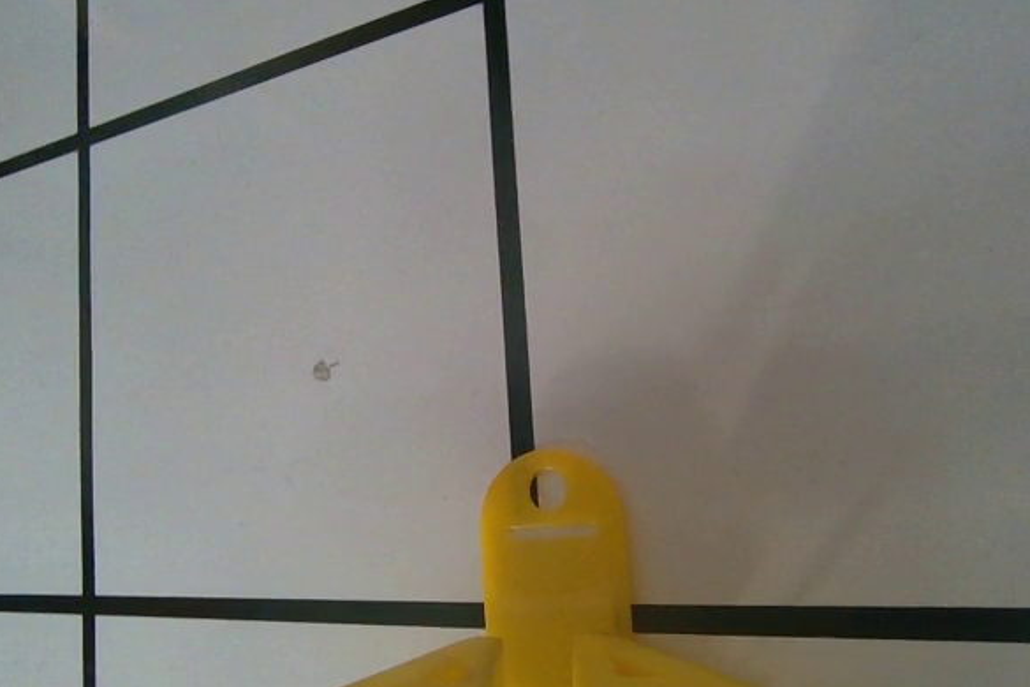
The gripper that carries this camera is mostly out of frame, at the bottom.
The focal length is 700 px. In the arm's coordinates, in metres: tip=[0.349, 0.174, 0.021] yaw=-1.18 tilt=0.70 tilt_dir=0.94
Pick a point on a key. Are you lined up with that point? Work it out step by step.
Key: at (555, 548)
Going straight down, the gripper lands at: (554, 662)
Offset right in the image ~ 0.000 m
Offset up in the image ~ 0.015 m
Image right, in the arm's axes = (cos(yaw), sin(yaw)) = (cos(-1.18), sin(-1.18)) = (0.381, -0.925)
Image up, in the arm's axes = (-sin(yaw), cos(yaw)) = (0.925, 0.381)
Move = offset right * image right + offset up * image up = 0.000 * (0.381, -0.925) + 0.015 * (0.925, 0.381) = (0.014, 0.006) m
New position = tip + move = (0.349, 0.174) + (0.014, 0.006) = (0.363, 0.180) m
Length of the move = sqrt(0.014**2 + 0.006**2) = 0.015 m
Lined up (within 0.02 m)? 0.015 < 0.02, so yes
